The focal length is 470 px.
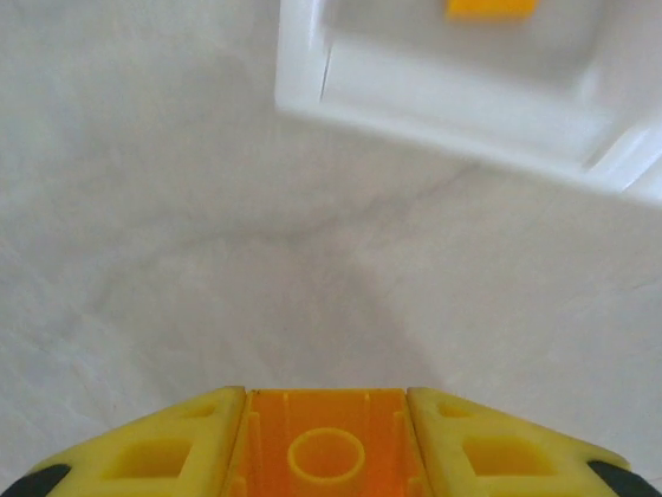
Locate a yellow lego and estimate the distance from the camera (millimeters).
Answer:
(326,472), 86 millimeters

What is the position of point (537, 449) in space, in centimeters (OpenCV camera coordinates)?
(2.9, 2.8, 6.6)

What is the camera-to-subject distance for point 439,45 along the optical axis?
0.583 feet

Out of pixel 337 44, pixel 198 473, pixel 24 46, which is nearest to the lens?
pixel 198 473

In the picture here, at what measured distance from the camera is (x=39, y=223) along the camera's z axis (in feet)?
0.595

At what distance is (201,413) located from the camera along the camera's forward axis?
3.10 inches

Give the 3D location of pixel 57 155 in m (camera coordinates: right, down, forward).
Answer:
(-0.109, -0.037, 0.180)

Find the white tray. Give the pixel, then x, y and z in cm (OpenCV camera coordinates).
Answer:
(302, 65), at (-0.9, -5.6, 14.0)

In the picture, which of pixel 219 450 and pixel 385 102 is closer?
pixel 219 450

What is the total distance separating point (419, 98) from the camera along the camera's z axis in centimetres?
14.2

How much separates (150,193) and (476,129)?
0.124 meters

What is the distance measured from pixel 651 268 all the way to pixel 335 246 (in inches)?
5.05

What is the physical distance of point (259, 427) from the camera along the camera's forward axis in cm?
7.6

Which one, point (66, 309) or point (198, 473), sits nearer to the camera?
point (198, 473)

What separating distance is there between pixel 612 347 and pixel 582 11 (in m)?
0.134

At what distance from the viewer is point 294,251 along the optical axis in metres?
0.185

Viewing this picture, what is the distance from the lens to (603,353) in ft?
0.624

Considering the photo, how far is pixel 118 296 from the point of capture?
184 mm

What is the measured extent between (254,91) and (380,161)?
0.056 meters
